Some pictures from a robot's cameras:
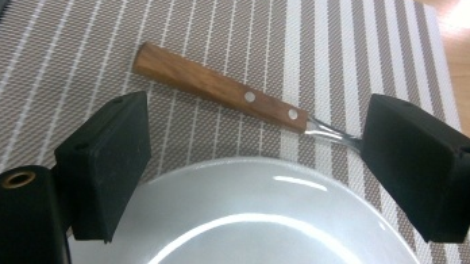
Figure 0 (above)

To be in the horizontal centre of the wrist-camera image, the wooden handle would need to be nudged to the right.
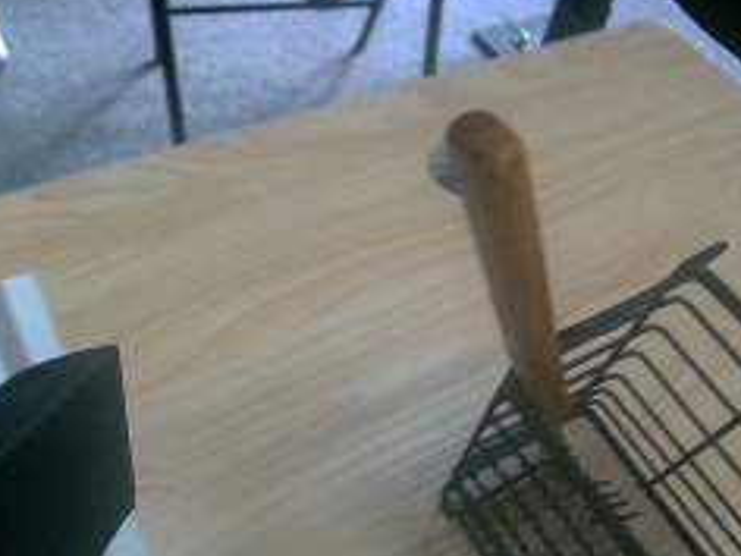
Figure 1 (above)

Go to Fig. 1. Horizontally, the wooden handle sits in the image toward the right.
